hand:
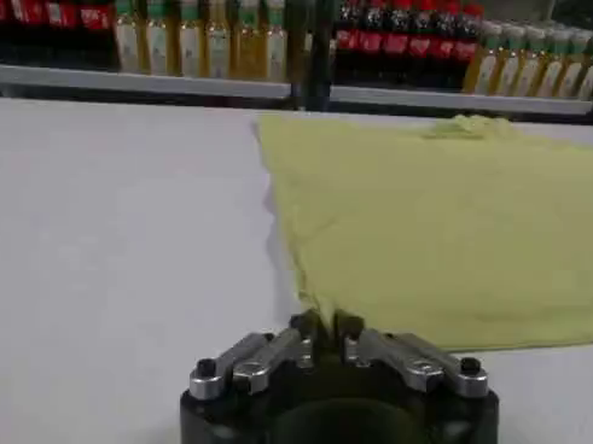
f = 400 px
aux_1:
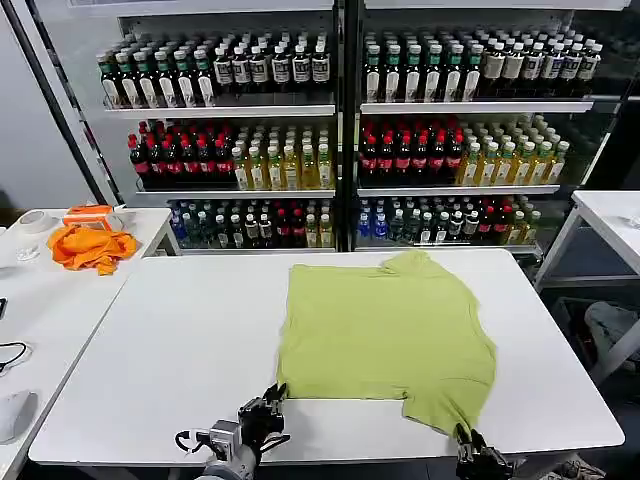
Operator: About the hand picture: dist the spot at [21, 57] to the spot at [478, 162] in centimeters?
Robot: 104.6 centimeters
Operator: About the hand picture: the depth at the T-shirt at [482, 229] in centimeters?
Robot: 34.4 centimeters
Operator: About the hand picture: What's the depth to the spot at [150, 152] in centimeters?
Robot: 42.1 centimeters
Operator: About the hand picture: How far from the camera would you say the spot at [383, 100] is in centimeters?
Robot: 113.8 centimeters
